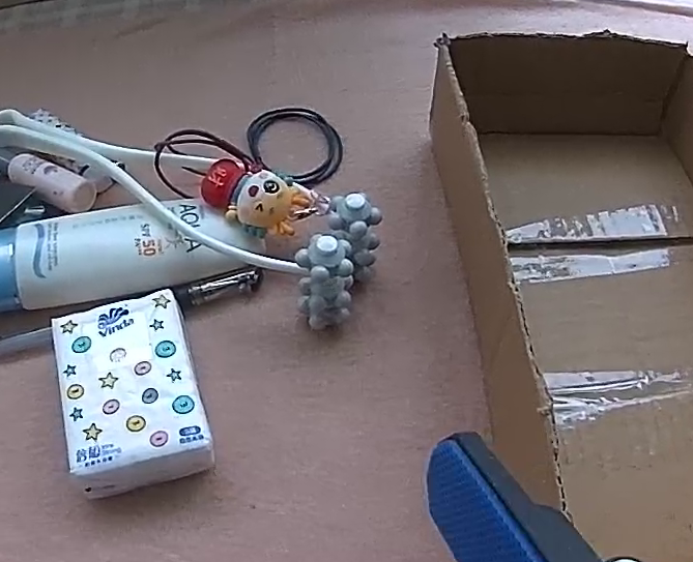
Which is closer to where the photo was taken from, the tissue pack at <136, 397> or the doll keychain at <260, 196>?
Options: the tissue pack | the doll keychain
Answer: the tissue pack
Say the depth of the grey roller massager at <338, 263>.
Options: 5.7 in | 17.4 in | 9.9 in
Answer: 9.9 in
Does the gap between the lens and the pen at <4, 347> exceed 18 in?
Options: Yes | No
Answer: No
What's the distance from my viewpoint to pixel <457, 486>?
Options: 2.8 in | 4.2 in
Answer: 4.2 in
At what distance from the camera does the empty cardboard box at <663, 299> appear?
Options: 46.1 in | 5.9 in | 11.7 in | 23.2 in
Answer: 11.7 in
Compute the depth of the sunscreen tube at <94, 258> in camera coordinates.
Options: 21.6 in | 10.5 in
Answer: 10.5 in
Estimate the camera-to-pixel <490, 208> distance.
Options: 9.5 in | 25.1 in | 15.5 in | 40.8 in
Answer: 9.5 in
